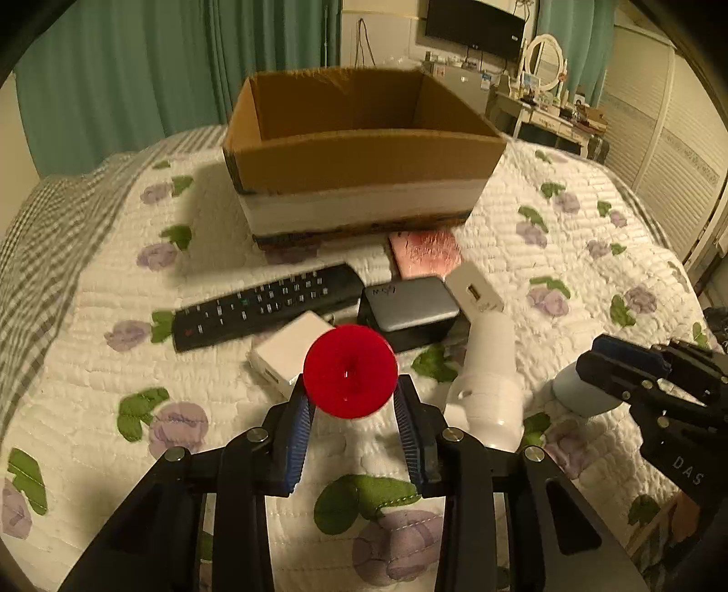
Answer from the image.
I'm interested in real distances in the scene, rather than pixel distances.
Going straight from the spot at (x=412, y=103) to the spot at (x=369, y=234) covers 8.5 inches.
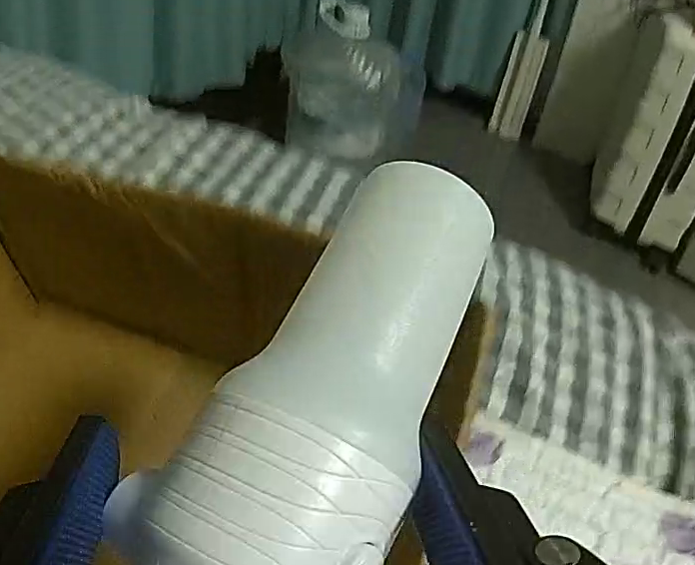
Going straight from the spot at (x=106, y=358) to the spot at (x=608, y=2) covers 72.8 inches.
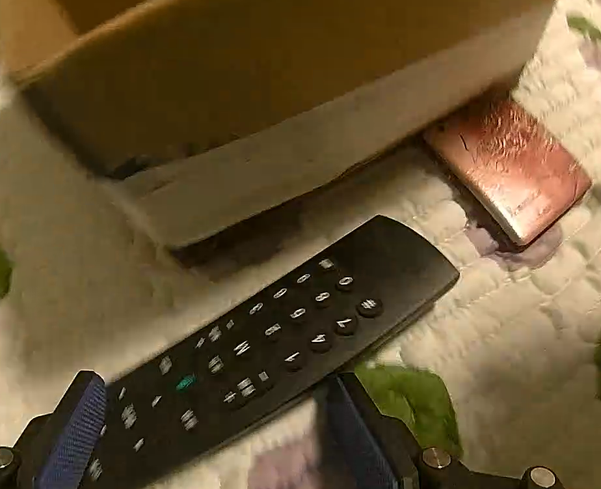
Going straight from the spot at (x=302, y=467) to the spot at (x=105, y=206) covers 5.3 inches.
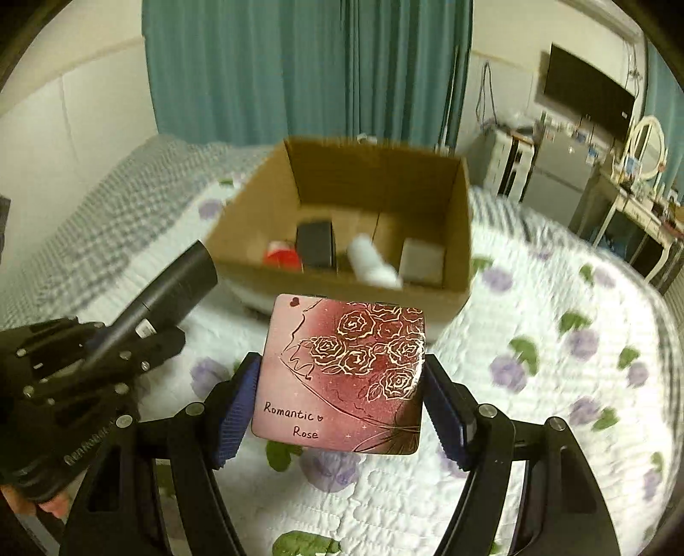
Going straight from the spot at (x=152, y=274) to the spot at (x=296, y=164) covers 9.8 inches.
